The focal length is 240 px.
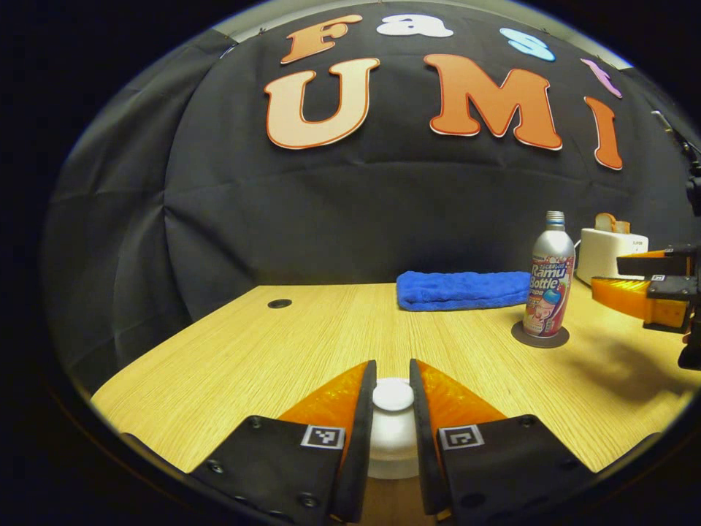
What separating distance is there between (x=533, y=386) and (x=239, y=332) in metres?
0.461

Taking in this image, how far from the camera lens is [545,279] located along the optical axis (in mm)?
228

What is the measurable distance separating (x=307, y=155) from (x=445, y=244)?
1.410 ft

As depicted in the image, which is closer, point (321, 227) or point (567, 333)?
point (567, 333)

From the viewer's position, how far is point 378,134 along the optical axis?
47.7 centimetres

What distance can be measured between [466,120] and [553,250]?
41.2 centimetres

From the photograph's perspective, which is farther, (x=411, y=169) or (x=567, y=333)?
(x=411, y=169)

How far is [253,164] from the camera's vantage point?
550 millimetres

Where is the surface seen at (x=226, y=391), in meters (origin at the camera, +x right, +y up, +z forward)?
(-0.159, -0.171, 0.214)

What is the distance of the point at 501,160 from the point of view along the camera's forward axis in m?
0.421

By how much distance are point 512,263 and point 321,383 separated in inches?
21.76

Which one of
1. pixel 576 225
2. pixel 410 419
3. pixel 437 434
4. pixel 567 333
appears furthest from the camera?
pixel 576 225

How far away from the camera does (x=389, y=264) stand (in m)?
0.594

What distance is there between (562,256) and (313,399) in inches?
12.50

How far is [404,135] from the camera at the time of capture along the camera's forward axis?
463mm

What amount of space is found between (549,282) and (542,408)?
18.7 cm

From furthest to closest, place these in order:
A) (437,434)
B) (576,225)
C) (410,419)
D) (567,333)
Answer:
(576,225), (567,333), (410,419), (437,434)

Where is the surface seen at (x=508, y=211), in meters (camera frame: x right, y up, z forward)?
(0.378, 0.148, 0.462)

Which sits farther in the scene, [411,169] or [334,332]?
[411,169]

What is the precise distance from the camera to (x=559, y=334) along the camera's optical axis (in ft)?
0.754

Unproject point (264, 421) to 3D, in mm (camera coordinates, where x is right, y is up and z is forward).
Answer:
(-38, -69, 68)

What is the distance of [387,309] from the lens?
0.462m

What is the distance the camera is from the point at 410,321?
1.299ft
